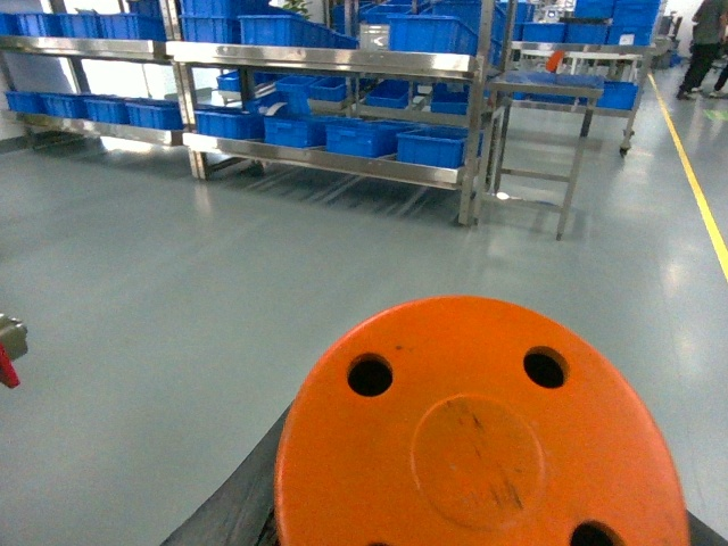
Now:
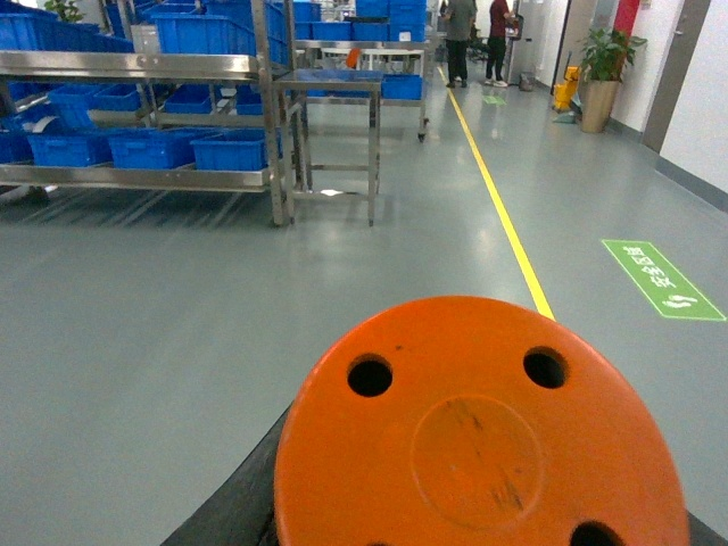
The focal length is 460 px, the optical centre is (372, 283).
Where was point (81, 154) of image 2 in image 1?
[301, 136]
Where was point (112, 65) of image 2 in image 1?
[344, 60]
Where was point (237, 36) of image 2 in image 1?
[460, 36]
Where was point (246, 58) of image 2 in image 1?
[465, 58]
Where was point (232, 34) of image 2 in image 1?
[457, 34]
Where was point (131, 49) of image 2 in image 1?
[356, 46]
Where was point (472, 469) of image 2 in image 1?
on the gripper
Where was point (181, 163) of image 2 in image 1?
[383, 153]
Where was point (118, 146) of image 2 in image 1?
[333, 132]
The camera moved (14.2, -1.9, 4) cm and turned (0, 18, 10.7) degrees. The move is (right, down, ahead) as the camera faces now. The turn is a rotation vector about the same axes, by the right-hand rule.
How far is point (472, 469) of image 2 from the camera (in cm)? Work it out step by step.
In image 1: it moves with the camera, so can't triangulate
Estimated depth ≈ 7.2 cm
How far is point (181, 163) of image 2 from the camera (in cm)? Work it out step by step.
In image 1: (383, 153)
Lens distortion: small
Corrected for the turn = (383, 153) rotated by (0, -18, -10.7) degrees = (209, 160)
Shift in x = 209 - 181 = 28 px
Pixels from centre = 209 - 372 = -163 px
Depth = (focal length * move right - pixels from centre * move ahead) / shift = (460 * 14.2 - (-163) * 4) / 28 = (6532 - (-652)) / 28 = 7184 / 28 = 256.6 cm
